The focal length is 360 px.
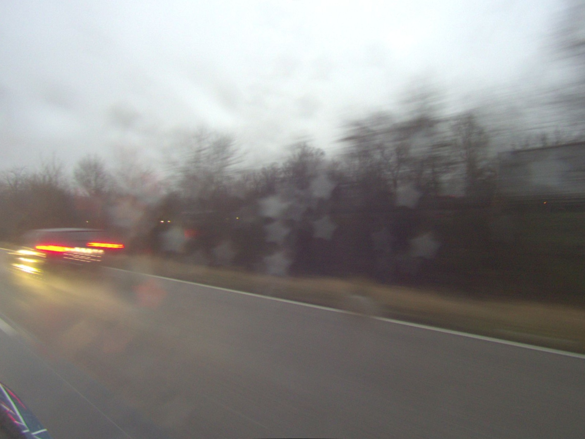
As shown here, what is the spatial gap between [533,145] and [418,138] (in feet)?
11.1

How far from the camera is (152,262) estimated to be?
8.42 metres

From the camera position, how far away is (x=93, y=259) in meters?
7.74

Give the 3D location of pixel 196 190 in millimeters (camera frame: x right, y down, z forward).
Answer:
(-4784, -1399, 18355)

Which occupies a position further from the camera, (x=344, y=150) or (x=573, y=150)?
(x=344, y=150)

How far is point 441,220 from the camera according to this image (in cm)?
989

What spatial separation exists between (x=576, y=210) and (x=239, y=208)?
34.1 feet

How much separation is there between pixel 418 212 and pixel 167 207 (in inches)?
546

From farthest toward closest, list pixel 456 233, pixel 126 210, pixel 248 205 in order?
pixel 126 210 → pixel 248 205 → pixel 456 233

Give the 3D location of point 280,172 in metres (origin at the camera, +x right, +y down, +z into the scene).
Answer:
(-0.47, -1.78, 14.06)

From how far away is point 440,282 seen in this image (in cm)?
939

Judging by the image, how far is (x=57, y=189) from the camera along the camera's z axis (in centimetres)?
3224

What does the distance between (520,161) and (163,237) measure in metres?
15.6

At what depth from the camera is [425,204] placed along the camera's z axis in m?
9.65

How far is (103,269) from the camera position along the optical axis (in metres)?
7.88

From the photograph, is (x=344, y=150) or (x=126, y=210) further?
(x=126, y=210)

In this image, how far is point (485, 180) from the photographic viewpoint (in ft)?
30.9

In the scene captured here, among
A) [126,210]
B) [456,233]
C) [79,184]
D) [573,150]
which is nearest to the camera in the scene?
[573,150]

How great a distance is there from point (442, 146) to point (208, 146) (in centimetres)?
1975

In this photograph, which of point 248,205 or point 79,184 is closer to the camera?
point 248,205

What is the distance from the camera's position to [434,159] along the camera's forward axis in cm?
1036

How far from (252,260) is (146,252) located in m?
6.22

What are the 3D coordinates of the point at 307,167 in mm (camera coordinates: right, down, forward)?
(539, -1813, 12988)
